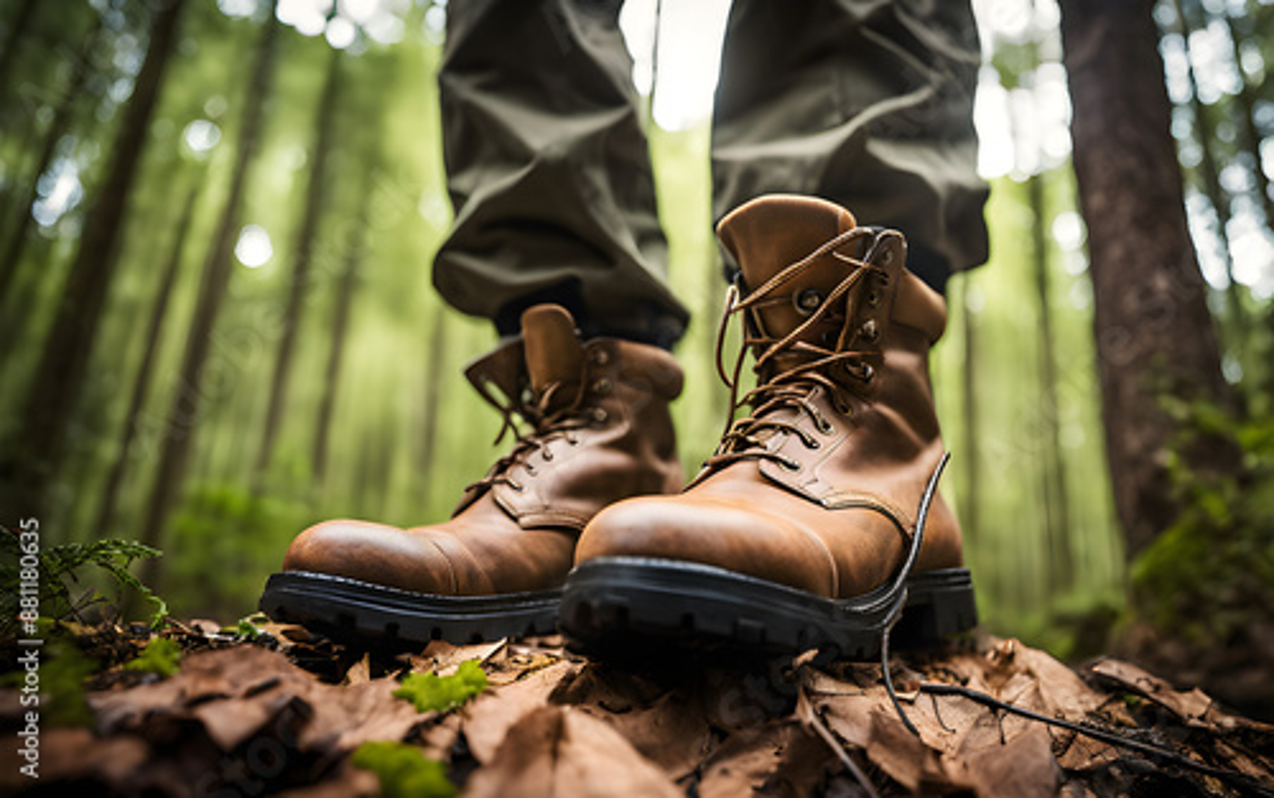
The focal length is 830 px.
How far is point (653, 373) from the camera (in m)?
0.621
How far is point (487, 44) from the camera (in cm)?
67.8
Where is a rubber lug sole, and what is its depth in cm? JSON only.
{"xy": [747, 613], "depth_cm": 36.5}
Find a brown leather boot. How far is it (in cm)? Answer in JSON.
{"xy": [796, 467], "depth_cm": 47.0}
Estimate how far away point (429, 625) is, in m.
0.466
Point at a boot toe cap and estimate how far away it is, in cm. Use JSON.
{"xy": [712, 539], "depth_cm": 37.6}
